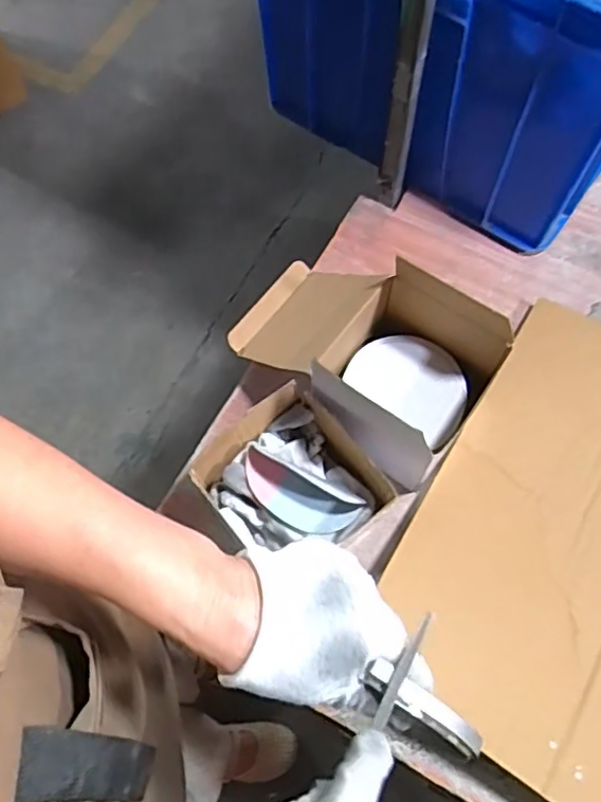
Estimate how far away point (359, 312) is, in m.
0.557
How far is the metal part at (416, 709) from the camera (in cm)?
34.1
